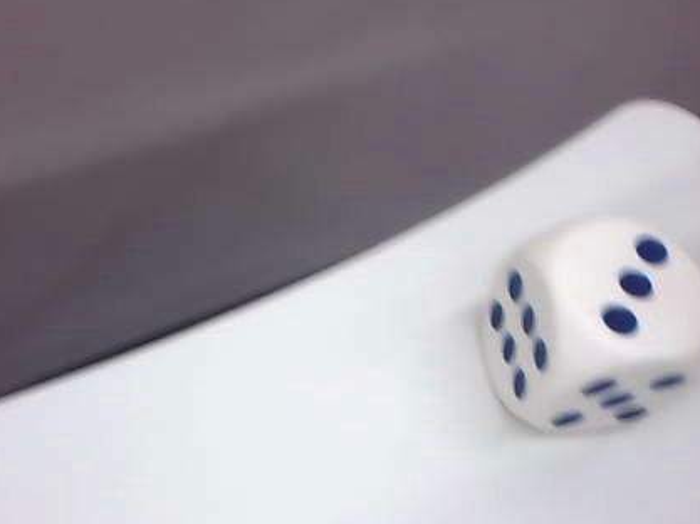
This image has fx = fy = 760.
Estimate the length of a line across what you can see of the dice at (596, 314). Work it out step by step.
Physical size ≈ 10.4 cm
Opposite edges: (585, 222), (611, 427)
Size in pixels = √((611 - 585)² + (427 - 222)²) = 207 px
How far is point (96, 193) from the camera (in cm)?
77.9
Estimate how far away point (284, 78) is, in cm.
79.3
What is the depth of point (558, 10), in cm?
96.9
